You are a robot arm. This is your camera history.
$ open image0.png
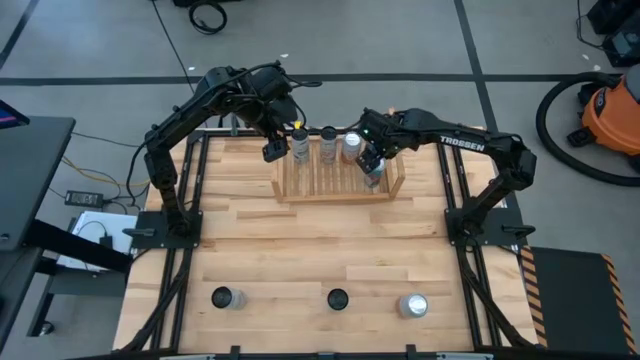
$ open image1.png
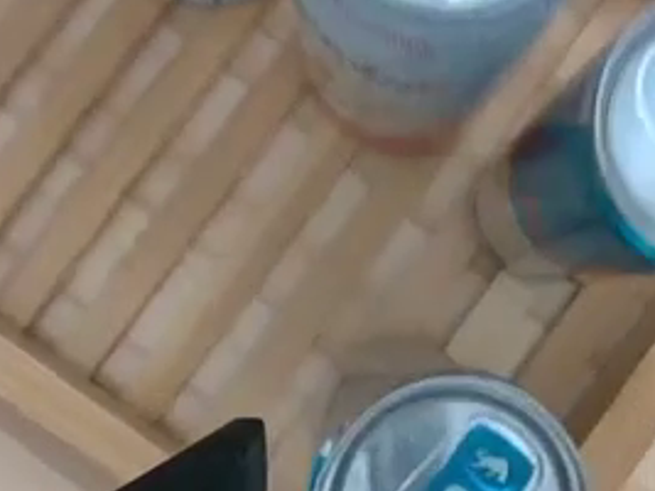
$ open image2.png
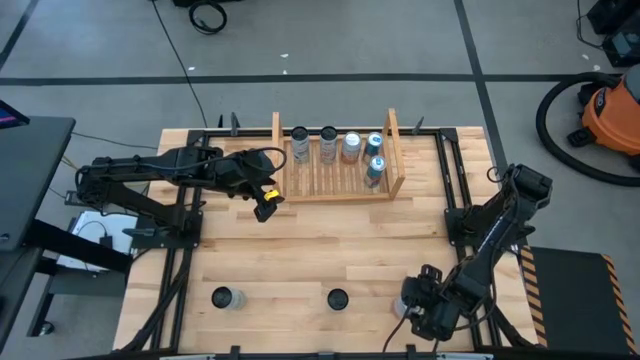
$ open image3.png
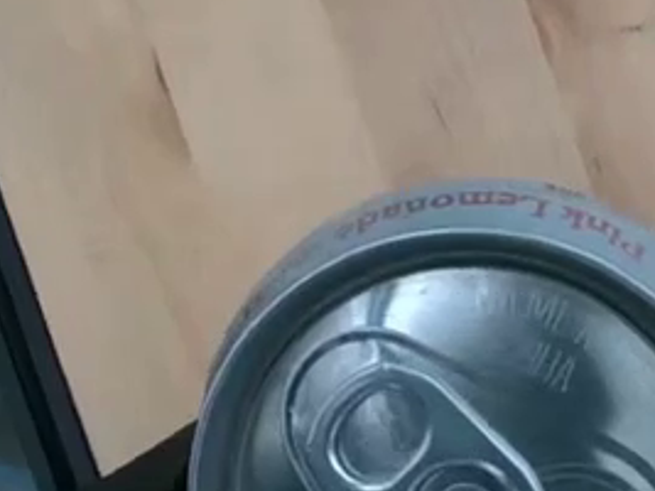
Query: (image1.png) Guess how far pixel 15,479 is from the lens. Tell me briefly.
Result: Pixel 15,479 sits 279 millimetres from the camera.
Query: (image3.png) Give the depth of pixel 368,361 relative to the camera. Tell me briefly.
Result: The camera's distance to pixel 368,361 comes out to 78 millimetres.
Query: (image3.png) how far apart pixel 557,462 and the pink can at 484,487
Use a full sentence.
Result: The direct distance between pixel 557,462 and the pink can at 484,487 works out to 8 millimetres.
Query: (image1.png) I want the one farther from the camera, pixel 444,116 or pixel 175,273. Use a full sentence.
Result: Depth comparison of pixel 444,116 and pixel 175,273: the farther is pixel 175,273.
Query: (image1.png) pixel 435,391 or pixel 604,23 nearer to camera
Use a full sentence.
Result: Of pixel 604,23 and pixel 435,391, the one nearer the lens is pixel 435,391.
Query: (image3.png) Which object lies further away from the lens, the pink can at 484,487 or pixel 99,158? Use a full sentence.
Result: Comparing pixel 99,158 and the pink can at 484,487, the more distant object is pixel 99,158.
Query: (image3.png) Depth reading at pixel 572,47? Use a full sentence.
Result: Seen from the camera, pixel 572,47 lies at a depth of 182 millimetres.
